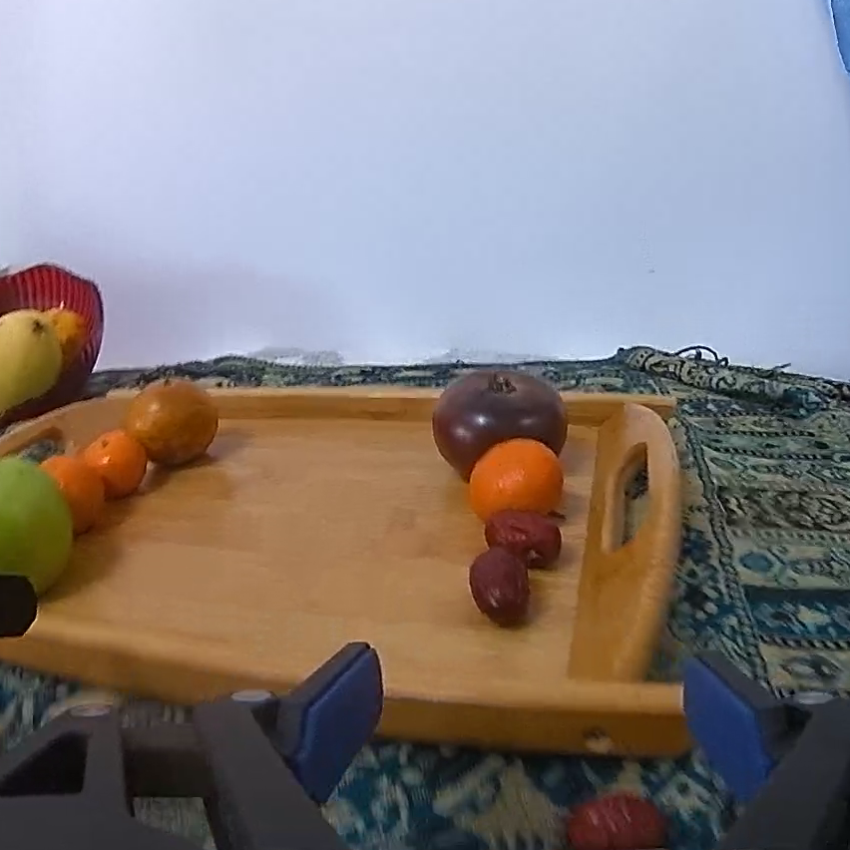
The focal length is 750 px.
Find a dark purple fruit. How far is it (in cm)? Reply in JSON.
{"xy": [500, 425], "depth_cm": 33.8}
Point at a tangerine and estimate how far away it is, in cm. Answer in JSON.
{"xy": [517, 480], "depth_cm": 30.3}
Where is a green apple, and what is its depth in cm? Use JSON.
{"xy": [11, 525], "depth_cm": 24.3}
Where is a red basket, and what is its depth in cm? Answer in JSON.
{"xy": [62, 289], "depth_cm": 55.6}
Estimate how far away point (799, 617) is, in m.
0.270
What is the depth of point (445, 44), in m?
0.566
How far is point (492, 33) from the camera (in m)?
0.560
